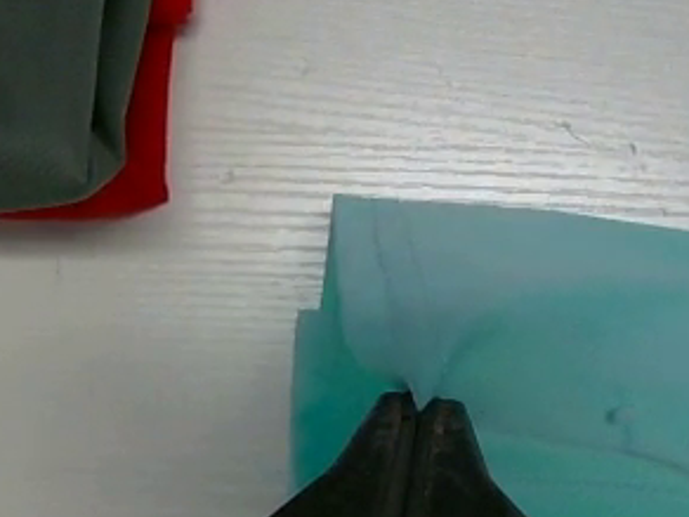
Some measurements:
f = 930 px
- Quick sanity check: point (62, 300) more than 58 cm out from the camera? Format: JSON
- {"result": false}
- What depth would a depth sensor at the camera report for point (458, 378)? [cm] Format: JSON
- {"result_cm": 22.4}
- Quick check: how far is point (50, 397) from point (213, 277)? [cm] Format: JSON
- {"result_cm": 5.3}
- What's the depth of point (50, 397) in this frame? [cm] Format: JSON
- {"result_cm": 25.1}
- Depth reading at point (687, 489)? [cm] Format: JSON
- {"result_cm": 22.9}
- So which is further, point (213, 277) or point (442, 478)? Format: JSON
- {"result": "point (213, 277)"}
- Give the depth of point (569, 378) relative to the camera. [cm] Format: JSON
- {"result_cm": 22.7}
